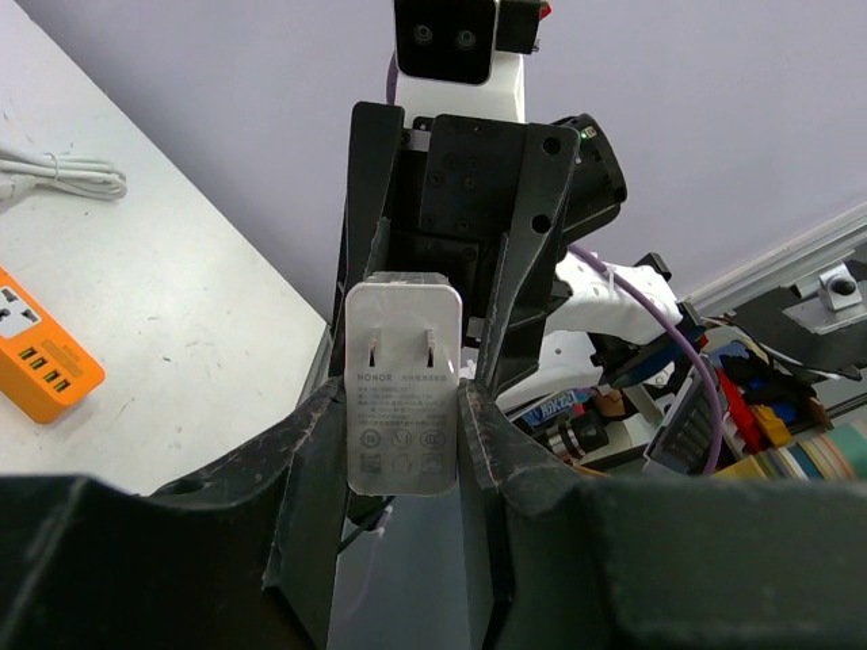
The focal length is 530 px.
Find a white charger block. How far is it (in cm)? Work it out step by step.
Pixel: (401, 378)
Edge pixels: (344, 383), (456, 385)
Size in the image = sqrt((456 - 344)^2 + (385 - 383)^2) = 112 px
Actual size ≈ 2.9 cm
Distance from the camera = focal length * actual size / size in the image = 530 * 2.9 / 112 = 13.7 cm
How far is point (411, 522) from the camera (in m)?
0.722
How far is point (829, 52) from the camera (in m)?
0.656
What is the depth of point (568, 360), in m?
0.554
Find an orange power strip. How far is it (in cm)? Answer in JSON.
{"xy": [46, 371], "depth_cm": 37.6}
